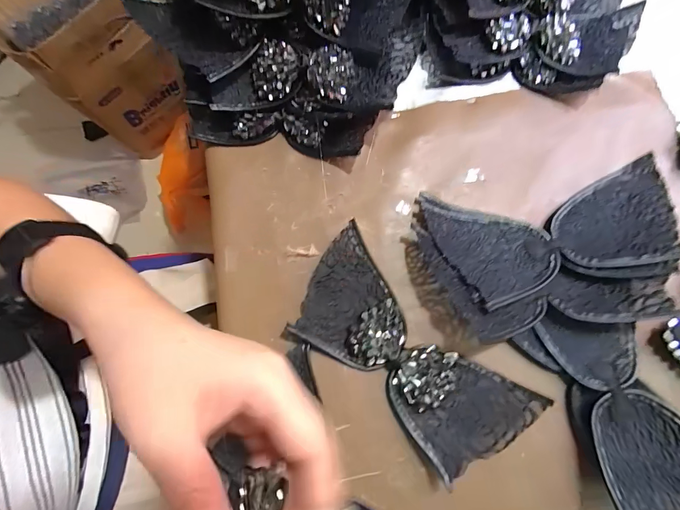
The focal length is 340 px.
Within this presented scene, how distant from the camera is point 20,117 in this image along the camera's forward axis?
1.224 metres

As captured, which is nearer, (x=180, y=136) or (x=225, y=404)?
(x=225, y=404)

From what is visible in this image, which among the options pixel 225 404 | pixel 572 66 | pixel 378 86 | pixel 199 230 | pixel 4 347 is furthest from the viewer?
pixel 199 230

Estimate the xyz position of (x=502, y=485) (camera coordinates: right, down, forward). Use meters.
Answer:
(0.125, 0.177, 0.263)

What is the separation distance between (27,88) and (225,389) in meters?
1.605

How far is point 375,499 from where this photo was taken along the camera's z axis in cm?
25.3

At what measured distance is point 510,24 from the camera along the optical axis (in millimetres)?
338

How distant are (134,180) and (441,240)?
111.1cm

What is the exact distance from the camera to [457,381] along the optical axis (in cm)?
27.5

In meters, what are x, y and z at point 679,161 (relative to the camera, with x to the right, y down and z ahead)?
(0.324, -0.089, 0.326)

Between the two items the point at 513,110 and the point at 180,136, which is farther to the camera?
the point at 180,136

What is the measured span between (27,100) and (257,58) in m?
1.417

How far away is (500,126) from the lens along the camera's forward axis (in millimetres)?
333

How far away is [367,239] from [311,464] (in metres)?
0.197

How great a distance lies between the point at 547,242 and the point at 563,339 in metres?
0.083

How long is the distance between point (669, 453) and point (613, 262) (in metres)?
0.140

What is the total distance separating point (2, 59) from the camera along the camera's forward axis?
1116 millimetres

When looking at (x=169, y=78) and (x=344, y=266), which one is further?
(x=169, y=78)

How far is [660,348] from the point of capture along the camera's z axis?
0.281 m

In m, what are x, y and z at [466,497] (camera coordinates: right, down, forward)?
(0.096, 0.185, 0.259)

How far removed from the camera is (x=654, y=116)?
1.102ft

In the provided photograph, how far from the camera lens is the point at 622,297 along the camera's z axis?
27.5cm

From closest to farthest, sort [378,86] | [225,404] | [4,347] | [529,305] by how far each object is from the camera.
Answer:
[225,404] → [4,347] → [529,305] → [378,86]
